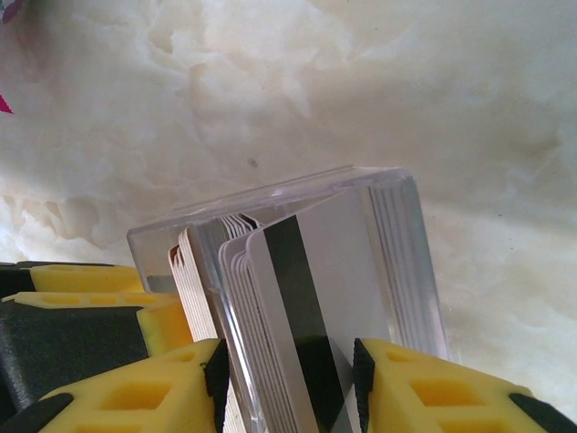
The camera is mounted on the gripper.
- what depth is the spot at [482, 292] at
Answer in cm. Roughly is fine.
- 13 cm from the camera.
- Okay, the spot at [180, 73] versus the spot at [544, 194]: which one's closer to the camera?
- The spot at [544, 194], it seems.
- Say the depth of the spot at [557, 72]. Answer in cm. Roughly is fine.
- Roughly 11 cm.
- How much further from the lens than the spot at [559, 360] is the spot at [140, 96]? Answer in cm. Roughly is fine.
- The spot at [140, 96] sits 4 cm further back.
